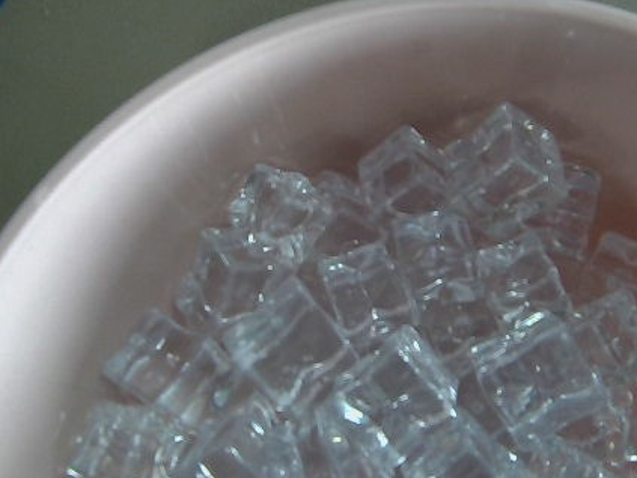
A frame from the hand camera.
distance between the ice @ (389, 353) and the point at (488, 208):
2 inches.
distance between the point at (151, 154) and the point at (529, 469):
5 inches.
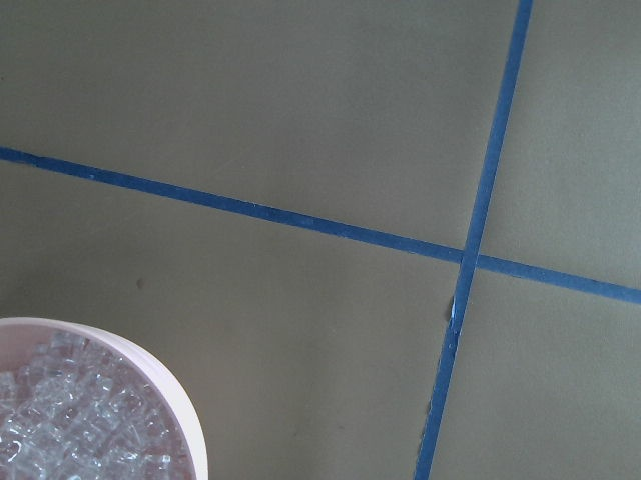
distance between the point at (97, 304) and the ice @ (60, 419):
3 inches.
distance between the point at (410, 393) and the point at (511, 367):
3 inches.
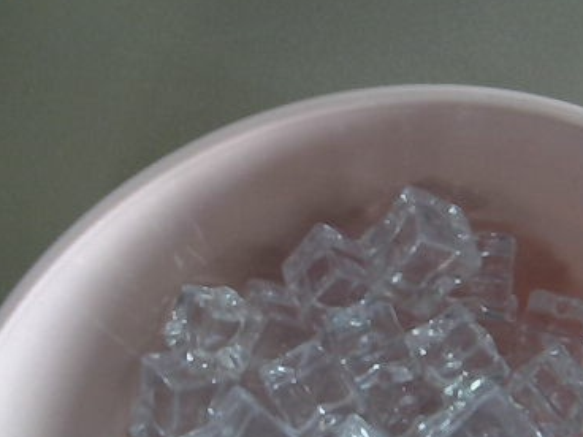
distance between the point at (338, 298) and the point at (0, 7):
6 inches.
distance between the point at (506, 377) and the point at (110, 56):
6 inches.
